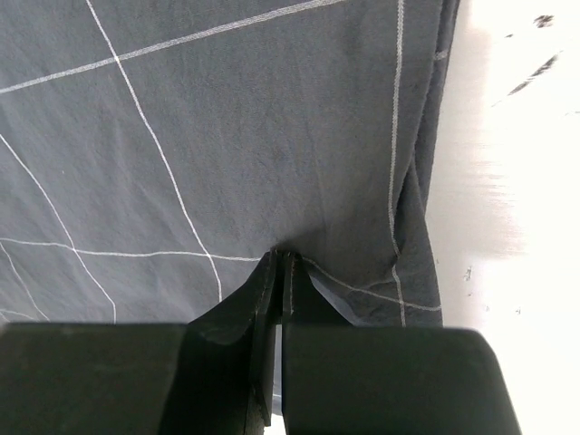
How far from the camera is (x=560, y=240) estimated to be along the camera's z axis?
0.328ft

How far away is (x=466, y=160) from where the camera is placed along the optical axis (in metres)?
0.10

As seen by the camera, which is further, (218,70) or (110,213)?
(110,213)

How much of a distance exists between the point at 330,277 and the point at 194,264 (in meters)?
0.07

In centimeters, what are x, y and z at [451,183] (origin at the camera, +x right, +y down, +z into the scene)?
(4.4, -0.9, 10.1)

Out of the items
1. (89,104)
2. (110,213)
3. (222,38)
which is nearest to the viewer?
(222,38)

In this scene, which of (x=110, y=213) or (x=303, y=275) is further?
(x=110, y=213)

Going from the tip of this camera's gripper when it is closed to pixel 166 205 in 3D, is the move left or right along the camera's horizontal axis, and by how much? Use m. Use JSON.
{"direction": "left", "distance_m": 0.052}

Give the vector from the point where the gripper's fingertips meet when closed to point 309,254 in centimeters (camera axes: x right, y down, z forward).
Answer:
(1.0, -0.5, -1.7)

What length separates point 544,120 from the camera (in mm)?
84

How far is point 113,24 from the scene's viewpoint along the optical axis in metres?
0.12

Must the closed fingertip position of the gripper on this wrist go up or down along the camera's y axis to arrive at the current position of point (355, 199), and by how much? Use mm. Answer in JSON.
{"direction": "up", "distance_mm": 24}

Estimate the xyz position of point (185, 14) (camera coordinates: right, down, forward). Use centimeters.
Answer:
(-3.3, -5.9, 10.3)

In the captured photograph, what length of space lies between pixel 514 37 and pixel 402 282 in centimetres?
7.6

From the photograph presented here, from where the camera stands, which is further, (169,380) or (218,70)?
(218,70)

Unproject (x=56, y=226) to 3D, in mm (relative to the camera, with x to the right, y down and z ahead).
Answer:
(-140, 7, 204)

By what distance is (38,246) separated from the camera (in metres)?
0.23

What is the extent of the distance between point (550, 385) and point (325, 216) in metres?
0.11

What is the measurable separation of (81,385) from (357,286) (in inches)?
4.18

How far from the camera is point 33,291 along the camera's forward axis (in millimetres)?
266

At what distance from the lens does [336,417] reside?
0.095 feet

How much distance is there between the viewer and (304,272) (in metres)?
0.12

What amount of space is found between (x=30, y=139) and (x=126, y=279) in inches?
3.44

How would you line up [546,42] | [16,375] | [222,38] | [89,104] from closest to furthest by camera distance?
[16,375], [546,42], [222,38], [89,104]

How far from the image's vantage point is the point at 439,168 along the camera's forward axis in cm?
10.0

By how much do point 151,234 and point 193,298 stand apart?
41 mm

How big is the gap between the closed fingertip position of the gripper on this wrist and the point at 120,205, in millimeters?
85
